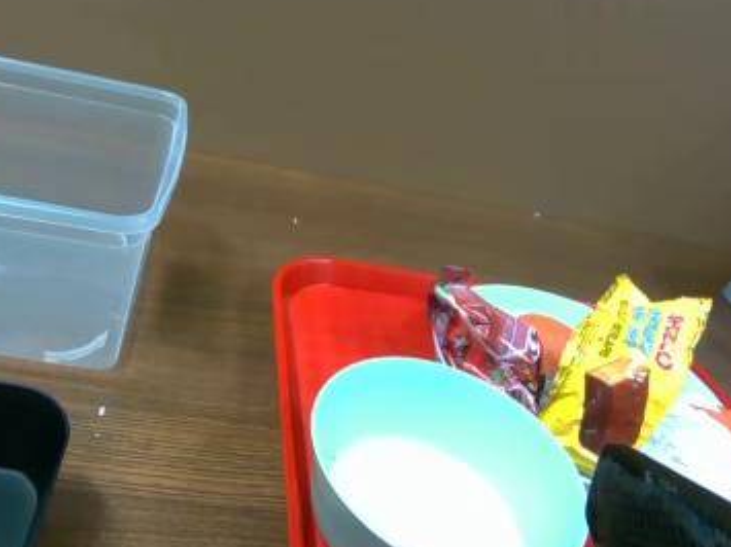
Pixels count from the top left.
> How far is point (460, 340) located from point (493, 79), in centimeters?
30.8 cm
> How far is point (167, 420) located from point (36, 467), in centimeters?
7.0 cm
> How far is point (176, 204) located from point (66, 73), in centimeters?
13.4 cm
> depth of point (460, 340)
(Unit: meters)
0.403 m
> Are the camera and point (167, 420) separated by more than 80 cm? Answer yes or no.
No
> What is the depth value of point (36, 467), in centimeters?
26.7 cm
